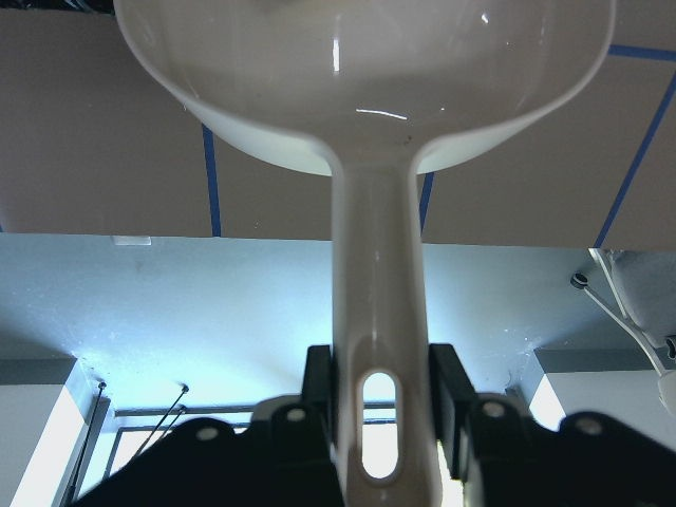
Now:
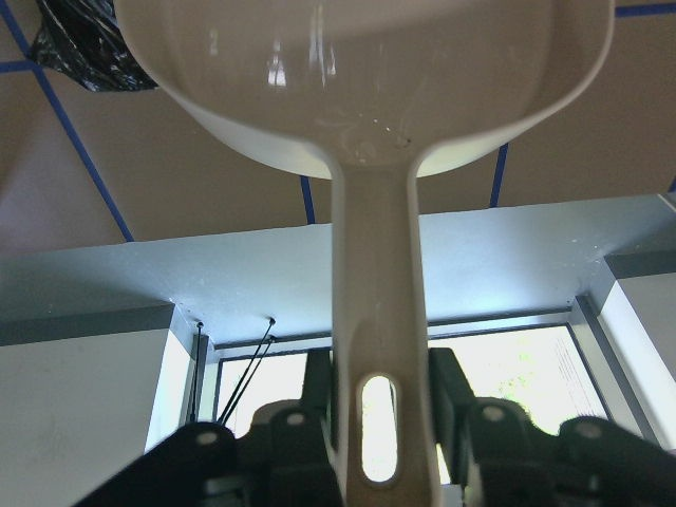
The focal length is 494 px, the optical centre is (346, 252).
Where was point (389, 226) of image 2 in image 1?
moved
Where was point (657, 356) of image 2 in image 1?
hidden
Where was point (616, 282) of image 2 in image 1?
[544, 376]
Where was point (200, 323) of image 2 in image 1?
[102, 384]
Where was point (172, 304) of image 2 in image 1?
[74, 359]
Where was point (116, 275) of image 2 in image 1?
[14, 317]
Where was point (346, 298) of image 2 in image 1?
moved
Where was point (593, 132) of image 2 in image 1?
[519, 171]
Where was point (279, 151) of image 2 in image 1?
moved
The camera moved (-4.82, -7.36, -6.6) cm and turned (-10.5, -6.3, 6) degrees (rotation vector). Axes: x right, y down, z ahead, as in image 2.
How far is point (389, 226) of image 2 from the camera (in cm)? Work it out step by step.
Match in image 1: it moved, so can't triangulate
Depth by eye ≈ 15.9 cm
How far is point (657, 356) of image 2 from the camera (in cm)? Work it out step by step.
Match in image 1: hidden, so can't triangulate
Depth by eye ≈ 171.1 cm
